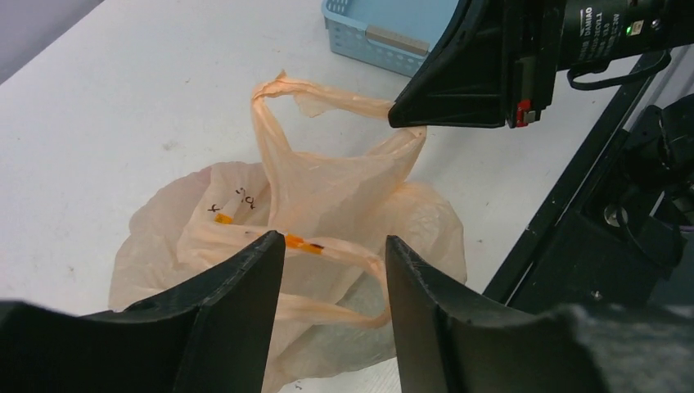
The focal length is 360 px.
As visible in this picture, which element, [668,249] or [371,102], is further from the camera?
[668,249]

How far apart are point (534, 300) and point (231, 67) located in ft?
1.690

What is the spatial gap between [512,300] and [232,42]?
525 mm

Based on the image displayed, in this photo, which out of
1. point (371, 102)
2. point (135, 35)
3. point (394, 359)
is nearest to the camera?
point (371, 102)

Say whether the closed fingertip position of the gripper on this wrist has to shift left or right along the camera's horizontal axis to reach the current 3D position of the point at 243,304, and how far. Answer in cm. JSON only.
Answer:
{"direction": "left", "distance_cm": 2.2}

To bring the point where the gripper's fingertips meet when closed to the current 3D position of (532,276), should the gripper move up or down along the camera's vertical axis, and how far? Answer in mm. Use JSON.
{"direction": "down", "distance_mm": 76}

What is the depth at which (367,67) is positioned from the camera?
0.515 m

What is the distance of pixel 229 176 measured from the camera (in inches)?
13.05

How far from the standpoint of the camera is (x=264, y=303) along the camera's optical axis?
117 mm

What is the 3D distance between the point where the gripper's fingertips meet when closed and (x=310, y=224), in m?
0.104

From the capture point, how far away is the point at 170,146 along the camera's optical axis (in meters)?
0.481

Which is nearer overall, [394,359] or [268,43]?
[394,359]

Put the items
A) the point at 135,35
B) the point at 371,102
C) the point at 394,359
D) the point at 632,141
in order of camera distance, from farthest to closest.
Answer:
the point at 135,35 → the point at 632,141 → the point at 394,359 → the point at 371,102

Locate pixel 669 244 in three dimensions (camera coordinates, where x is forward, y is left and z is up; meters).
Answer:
(0.443, -0.410, -0.055)

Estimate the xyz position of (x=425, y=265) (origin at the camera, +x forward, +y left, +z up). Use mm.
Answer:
(106, -24, -19)

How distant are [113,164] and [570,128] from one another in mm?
631

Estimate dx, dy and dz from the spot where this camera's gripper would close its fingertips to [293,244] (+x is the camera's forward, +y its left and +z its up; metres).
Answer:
(0.035, 0.022, -0.006)

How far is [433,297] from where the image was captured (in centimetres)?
8.1

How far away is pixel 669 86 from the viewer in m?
0.509

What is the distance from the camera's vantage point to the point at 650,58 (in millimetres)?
519

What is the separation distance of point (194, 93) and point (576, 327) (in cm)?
55.2

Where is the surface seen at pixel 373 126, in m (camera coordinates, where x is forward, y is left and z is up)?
(0.490, -0.040, 0.103)

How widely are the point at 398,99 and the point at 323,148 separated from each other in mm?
232

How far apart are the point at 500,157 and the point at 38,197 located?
2.029 feet

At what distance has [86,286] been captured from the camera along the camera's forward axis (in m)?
0.433

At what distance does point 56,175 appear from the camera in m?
0.470
